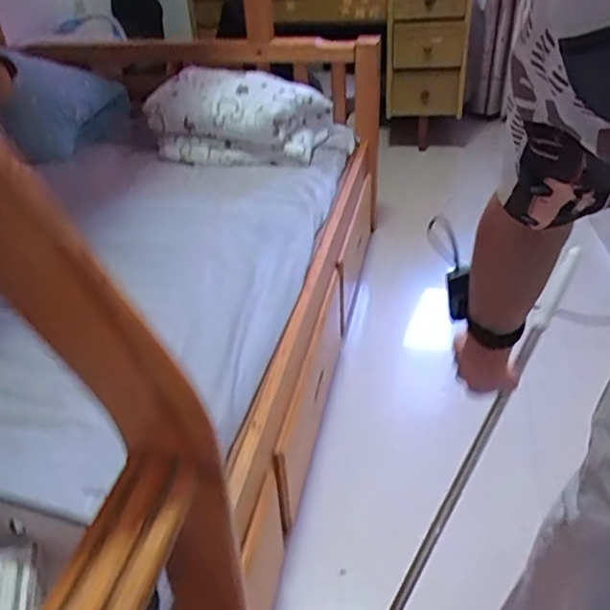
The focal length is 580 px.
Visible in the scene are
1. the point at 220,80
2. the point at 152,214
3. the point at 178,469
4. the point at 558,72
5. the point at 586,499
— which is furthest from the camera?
the point at 220,80

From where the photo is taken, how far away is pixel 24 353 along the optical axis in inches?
38.33

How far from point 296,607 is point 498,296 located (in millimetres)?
721

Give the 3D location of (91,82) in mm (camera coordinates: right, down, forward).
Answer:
(-655, -681, 1775)

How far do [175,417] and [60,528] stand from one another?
0.290 metres

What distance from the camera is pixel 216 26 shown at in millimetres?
2033

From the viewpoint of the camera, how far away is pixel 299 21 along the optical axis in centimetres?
234.3

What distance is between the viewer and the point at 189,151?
1.591 meters

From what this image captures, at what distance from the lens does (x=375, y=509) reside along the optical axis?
1.273 metres

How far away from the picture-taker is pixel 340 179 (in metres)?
1.653

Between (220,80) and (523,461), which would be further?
(220,80)

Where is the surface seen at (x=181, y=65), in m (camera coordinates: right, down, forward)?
(-0.379, -0.736, 1.780)

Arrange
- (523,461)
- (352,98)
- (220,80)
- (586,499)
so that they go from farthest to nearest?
(352,98), (220,80), (523,461), (586,499)

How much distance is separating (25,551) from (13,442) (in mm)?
252

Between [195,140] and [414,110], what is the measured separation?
1.304 m

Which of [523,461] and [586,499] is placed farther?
[523,461]

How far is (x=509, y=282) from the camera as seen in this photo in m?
0.594

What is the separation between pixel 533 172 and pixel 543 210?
4.4cm

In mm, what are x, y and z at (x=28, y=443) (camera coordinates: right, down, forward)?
(-414, 207, 866)

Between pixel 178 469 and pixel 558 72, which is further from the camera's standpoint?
pixel 178 469

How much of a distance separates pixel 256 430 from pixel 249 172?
84.4cm

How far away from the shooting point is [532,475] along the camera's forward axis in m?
0.892

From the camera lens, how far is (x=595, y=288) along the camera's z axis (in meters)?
1.808
